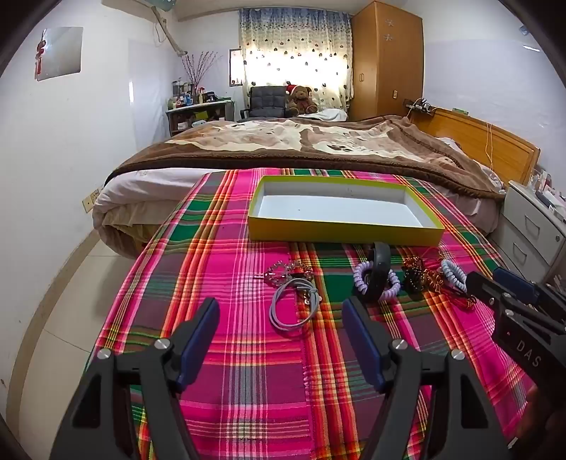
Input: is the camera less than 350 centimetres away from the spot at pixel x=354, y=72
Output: Yes
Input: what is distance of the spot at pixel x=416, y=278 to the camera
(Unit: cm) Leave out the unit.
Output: 19.9
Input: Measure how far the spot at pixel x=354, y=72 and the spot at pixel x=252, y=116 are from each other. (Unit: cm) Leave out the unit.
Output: 136.9
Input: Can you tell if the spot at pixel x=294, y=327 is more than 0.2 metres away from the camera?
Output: No
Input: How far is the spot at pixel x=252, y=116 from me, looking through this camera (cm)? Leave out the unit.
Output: 221.3
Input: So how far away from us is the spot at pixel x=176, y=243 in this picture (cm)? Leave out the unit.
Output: 26.6
